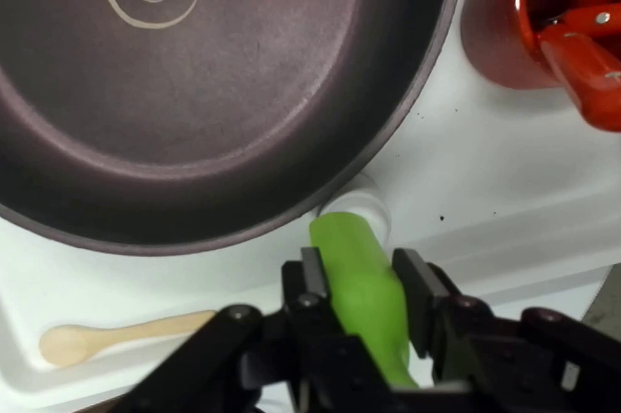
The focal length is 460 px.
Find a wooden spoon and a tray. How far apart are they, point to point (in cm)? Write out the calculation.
Wooden spoon: at (72, 342), depth ≈ 32.5 cm
Tray: at (530, 197), depth ≈ 29.5 cm
Difference across the image ≈ 32.0 cm
Depth difference = 32.5 − 29.5 = 3.0 cm
Total distance = √(difference across the image² + depth difference²) = √(32.0² + 3.0²) = 32.1 cm
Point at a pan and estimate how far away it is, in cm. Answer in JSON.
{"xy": [151, 125], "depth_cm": 29.0}
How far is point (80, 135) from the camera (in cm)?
29.3
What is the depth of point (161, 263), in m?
0.313
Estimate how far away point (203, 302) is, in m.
0.318
